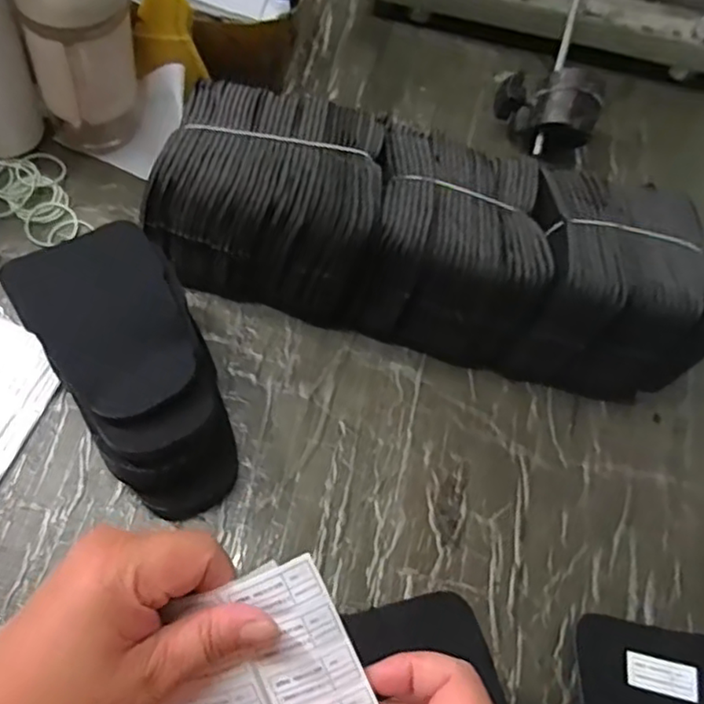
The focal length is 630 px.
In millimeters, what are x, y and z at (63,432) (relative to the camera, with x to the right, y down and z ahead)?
(-209, 59, 422)

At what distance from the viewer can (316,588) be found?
0.806ft

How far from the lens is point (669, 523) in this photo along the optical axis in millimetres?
485

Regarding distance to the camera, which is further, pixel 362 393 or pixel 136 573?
pixel 362 393

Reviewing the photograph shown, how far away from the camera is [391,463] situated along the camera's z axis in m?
0.466

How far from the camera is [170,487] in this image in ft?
1.265

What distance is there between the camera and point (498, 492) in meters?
0.471

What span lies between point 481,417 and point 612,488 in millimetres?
105

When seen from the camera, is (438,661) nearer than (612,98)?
Yes

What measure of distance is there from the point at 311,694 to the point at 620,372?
35.3 centimetres

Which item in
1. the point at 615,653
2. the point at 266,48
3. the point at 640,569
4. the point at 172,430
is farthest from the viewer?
the point at 266,48

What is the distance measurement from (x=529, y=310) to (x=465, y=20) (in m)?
0.357

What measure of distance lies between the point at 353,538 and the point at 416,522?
4.8 cm

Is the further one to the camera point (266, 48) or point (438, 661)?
point (266, 48)

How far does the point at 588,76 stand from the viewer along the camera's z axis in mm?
589

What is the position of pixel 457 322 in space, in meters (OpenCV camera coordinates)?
(0.072, -0.018, 0.476)

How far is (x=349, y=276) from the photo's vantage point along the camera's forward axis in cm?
45.5

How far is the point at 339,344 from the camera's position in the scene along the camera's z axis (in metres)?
0.503

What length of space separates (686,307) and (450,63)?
1.147ft

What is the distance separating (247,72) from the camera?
0.561 metres

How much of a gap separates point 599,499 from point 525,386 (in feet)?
0.323

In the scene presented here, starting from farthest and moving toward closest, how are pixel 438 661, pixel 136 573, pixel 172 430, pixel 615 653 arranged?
pixel 615 653, pixel 172 430, pixel 438 661, pixel 136 573

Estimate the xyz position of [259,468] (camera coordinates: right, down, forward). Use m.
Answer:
(-0.068, 0.086, 0.444)
